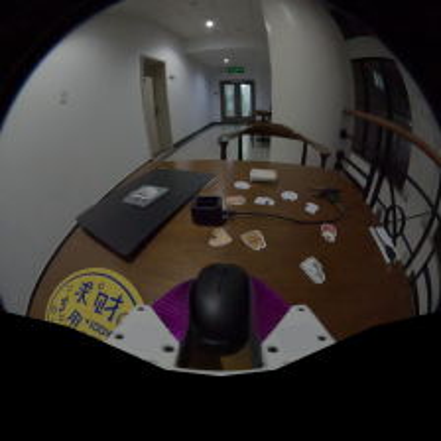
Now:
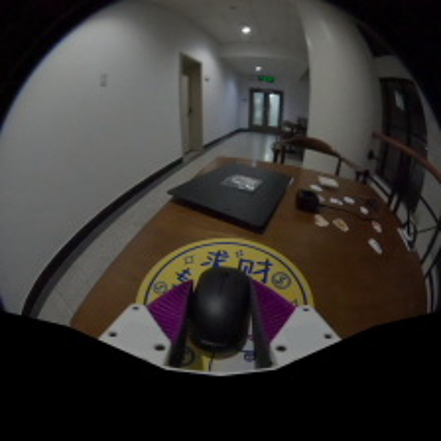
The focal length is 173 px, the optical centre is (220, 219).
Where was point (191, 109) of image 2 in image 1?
[158, 109]
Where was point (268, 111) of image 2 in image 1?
[240, 101]
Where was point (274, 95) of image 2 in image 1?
[245, 85]
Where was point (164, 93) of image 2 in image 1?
[125, 98]
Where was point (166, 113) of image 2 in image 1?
[129, 118]
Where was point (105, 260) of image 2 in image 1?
hidden
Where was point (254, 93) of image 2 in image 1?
[225, 85]
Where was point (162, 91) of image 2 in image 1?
[123, 97]
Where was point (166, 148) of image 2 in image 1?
[133, 153]
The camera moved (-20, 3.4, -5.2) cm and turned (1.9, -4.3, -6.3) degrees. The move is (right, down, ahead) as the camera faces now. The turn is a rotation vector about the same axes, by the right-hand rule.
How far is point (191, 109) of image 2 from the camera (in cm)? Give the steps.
Same point in image 1: (158, 109)
Lens distortion: too large to triangulate
Depth ≈ 297.4 cm
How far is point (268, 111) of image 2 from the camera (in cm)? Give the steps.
Same point in image 1: (240, 101)
Lens distortion: too large to triangulate
Depth ≈ 533.3 cm
